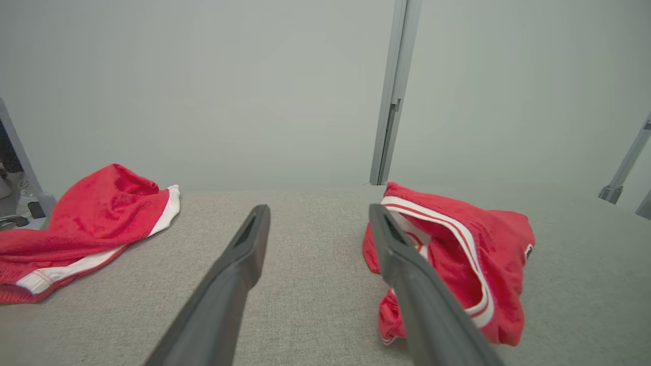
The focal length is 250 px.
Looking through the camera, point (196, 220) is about 35.5 cm away.
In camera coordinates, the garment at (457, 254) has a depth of 20.7 cm.
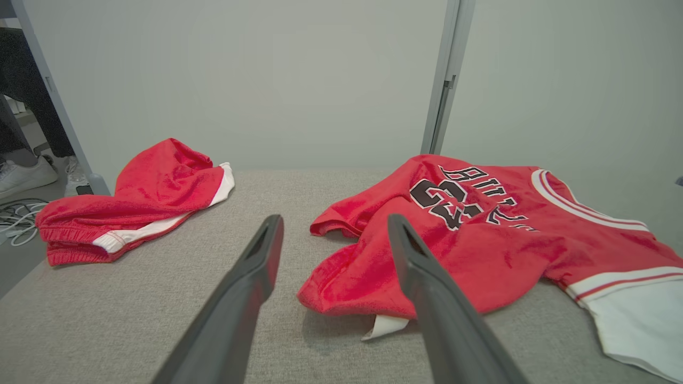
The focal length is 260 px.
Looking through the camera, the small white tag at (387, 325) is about 18.5 cm away.
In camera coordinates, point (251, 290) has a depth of 7.3 cm.
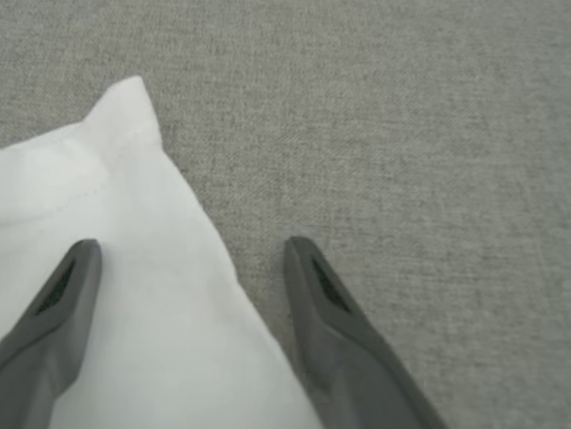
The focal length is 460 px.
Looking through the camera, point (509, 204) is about 15.2 cm away.
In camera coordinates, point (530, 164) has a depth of 15.9 cm.
